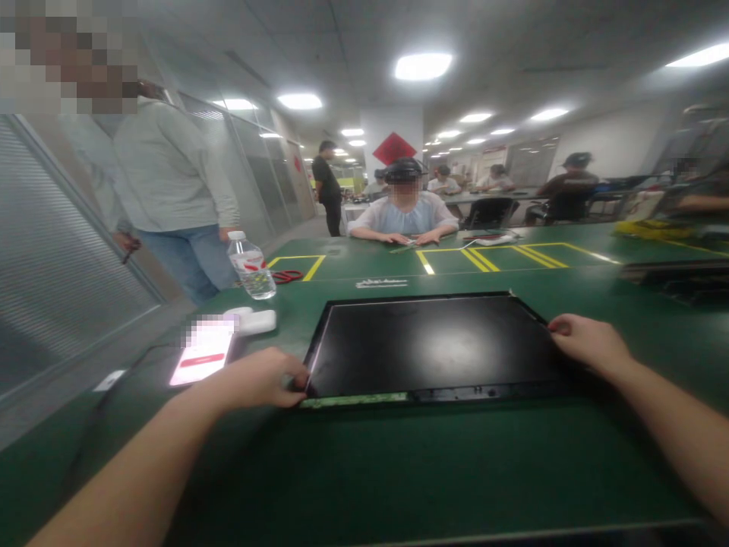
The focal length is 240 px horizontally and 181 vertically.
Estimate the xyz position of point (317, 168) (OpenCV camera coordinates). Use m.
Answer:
(-0.480, -1.472, 2.587)

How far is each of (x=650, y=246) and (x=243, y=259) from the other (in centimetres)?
139.5

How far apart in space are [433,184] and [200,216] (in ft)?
11.718

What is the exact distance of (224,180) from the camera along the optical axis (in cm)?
109.2

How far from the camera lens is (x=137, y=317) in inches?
75.23

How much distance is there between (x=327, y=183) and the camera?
2758mm

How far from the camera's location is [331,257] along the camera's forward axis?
95.5 cm

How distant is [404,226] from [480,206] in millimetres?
1395

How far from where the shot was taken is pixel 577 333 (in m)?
0.318

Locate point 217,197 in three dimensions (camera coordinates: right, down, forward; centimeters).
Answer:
(-61.0, -42.3, 107.4)

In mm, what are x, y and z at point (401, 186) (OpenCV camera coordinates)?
(183, -561, 1151)

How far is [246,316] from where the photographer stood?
0.515 m

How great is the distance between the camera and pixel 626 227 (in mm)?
928

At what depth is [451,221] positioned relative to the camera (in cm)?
114.6

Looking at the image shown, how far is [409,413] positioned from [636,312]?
69.1cm

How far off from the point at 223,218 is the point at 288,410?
1056 mm

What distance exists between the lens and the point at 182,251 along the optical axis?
1.200 meters
